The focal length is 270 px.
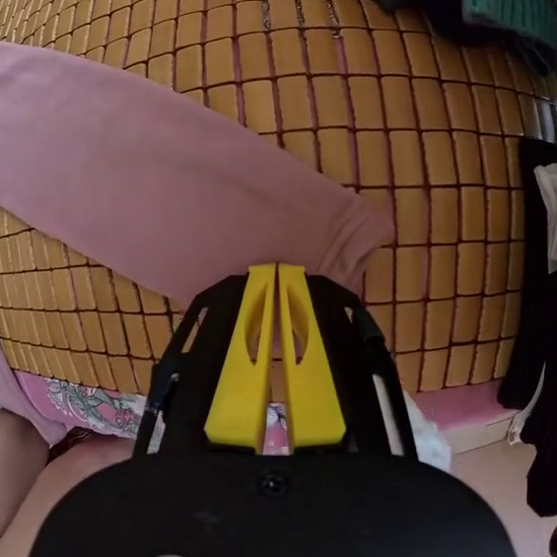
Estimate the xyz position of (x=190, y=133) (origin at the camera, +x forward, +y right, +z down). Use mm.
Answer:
(169, -61, -100)

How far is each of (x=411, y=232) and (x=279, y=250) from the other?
9.3 cm

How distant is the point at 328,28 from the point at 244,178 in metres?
0.13

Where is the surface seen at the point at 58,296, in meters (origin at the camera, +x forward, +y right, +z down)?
(0.221, -0.217, 0.020)

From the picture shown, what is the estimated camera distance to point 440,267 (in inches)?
7.08

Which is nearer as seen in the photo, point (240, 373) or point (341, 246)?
point (240, 373)

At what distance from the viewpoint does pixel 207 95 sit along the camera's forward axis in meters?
0.17

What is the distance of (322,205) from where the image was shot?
175 mm

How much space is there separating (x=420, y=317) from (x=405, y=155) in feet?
0.39

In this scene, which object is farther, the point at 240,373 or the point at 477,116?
the point at 477,116

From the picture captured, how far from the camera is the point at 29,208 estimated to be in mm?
190

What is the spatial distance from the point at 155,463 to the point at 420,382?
0.22 meters

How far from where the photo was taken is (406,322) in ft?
0.63

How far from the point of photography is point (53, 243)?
0.685 ft

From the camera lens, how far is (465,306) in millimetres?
184

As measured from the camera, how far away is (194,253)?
7.49 inches

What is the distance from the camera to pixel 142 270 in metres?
0.20

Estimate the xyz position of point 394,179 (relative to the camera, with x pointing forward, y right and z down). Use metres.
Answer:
(0.170, 0.079, -0.066)

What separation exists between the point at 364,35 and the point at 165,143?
6.55 inches

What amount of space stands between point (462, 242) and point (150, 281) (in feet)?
0.78
